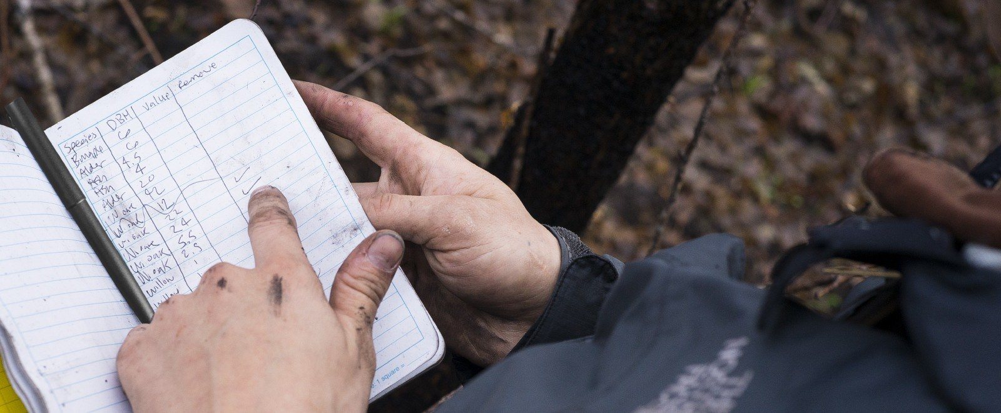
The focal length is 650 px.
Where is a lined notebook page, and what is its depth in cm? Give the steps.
Position in the image: (213, 171)
Edges: (110, 95), (440, 348)
Span in the image = √((440 − 110)² + (348 − 95)²) = 416 px
Actual span ≈ 17.0 cm
Depth = focal length × actual span / span in the image = 650 × 17.0 / 416 = 26.6 cm
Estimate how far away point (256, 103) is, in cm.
27.0
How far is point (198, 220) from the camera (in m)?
0.265
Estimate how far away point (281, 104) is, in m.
0.271
